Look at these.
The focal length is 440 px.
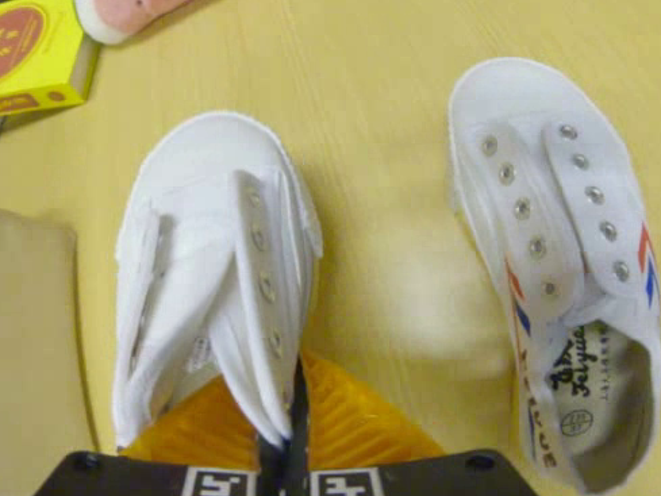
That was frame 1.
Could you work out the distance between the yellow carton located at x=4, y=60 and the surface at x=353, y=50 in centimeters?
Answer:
35.8 centimeters.
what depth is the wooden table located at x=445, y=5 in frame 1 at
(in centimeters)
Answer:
24.9 centimeters.
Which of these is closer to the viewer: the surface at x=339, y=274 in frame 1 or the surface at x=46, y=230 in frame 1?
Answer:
The surface at x=339, y=274 in frame 1.
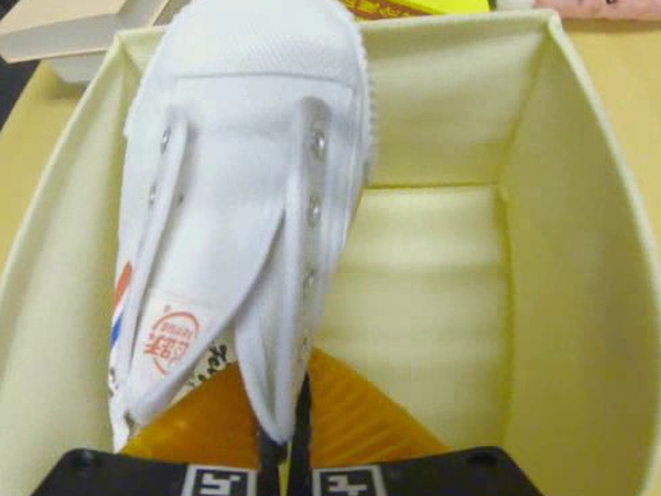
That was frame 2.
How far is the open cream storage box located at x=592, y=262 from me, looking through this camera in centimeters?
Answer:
12.7 centimeters.
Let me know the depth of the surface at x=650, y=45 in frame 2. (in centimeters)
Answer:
31.7 centimeters.
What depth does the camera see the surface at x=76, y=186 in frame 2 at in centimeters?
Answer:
14.3 centimeters.
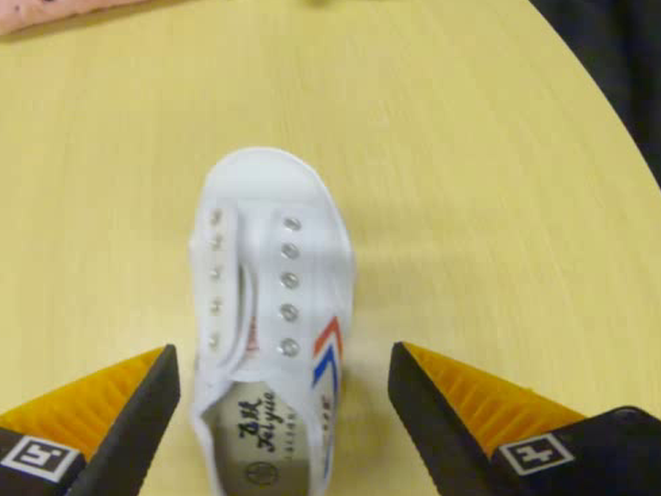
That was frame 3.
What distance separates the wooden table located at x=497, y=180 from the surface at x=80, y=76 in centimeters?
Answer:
34.8 centimeters.
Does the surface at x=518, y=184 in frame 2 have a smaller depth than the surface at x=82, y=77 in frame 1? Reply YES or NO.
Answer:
YES.
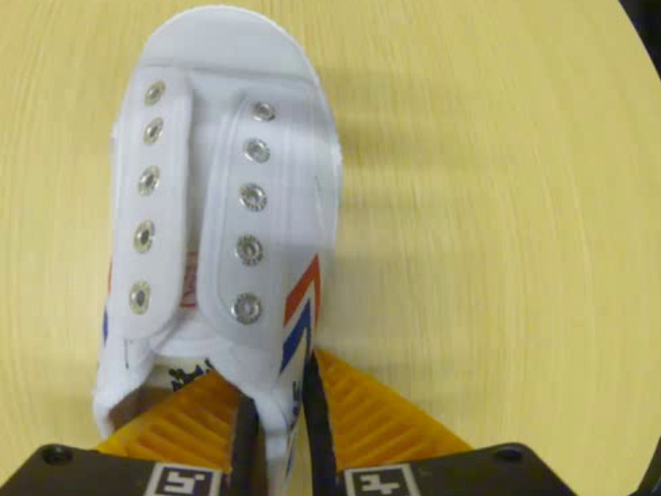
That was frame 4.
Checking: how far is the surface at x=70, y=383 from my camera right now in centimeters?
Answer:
14.2 centimeters.
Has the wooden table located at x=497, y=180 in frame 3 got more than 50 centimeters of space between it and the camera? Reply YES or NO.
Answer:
NO.
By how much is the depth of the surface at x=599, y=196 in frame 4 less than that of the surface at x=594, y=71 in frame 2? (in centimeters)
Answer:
8.8 centimeters.
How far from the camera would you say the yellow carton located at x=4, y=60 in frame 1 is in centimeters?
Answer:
31.0 centimeters.
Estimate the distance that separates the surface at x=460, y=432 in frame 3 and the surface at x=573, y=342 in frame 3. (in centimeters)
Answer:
18.0 centimeters.
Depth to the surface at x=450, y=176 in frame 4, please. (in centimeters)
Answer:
19.6 centimeters.
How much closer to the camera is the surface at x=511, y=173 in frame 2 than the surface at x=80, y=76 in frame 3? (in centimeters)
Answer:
7.3 centimeters.
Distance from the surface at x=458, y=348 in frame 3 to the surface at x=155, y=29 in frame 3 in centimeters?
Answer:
38.8 centimeters.
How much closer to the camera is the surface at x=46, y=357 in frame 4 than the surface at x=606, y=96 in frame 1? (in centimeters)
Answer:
5.7 centimeters.
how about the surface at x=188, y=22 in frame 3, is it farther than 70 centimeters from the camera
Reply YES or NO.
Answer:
NO.
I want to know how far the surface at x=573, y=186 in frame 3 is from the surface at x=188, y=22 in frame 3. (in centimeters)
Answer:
37.2 centimeters.
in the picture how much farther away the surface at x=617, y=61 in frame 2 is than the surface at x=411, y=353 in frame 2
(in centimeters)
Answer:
8.5 centimeters.
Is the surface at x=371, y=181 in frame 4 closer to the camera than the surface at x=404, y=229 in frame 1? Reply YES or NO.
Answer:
YES.
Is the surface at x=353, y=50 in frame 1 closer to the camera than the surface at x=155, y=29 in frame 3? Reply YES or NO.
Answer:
YES.
